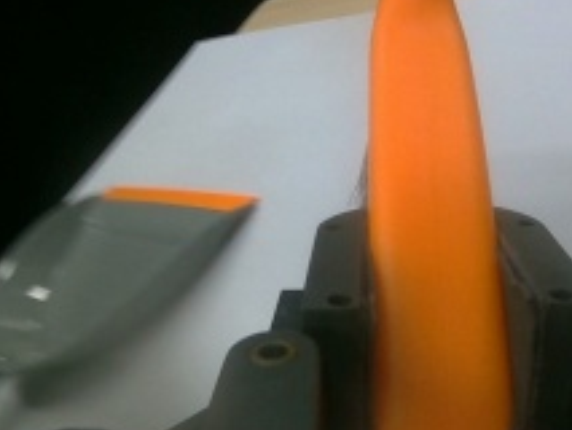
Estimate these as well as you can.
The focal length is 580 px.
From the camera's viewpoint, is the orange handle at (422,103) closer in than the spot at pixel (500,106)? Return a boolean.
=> True
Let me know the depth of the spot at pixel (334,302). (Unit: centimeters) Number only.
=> 7.9
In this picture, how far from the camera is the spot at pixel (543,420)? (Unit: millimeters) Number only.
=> 74
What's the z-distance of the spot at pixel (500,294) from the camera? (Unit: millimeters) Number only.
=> 85
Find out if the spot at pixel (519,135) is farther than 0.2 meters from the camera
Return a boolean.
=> True
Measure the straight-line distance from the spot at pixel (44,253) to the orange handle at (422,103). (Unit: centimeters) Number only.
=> 40.2
